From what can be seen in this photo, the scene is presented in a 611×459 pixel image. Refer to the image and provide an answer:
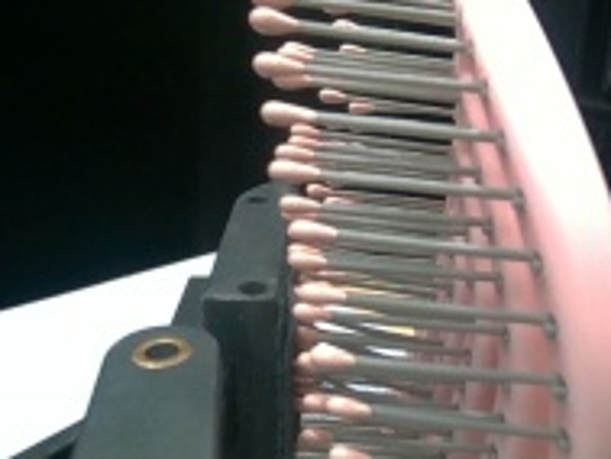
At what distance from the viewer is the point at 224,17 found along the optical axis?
1.391 meters

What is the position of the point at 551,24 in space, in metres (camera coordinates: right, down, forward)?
(0.528, -0.440, 1.463)

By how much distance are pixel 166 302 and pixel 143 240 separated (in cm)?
85.6

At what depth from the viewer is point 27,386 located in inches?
19.50

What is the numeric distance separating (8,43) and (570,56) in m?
1.105

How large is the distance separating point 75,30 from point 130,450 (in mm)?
1278

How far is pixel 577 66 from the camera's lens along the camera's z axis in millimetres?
1468

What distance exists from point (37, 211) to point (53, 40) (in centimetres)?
30.7

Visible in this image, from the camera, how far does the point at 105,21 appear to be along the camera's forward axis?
125.0 cm

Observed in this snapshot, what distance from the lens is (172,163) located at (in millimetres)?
1425

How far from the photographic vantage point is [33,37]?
3.886ft

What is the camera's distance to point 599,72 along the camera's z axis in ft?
5.876

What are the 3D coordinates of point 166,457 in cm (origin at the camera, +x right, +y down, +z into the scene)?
(-1.1, 1.9, 5.9)

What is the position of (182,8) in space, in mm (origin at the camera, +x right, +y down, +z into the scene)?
(-233, -424, 1332)

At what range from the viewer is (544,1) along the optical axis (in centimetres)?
145.5

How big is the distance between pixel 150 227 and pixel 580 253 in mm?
1418

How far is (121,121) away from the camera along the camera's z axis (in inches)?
52.42
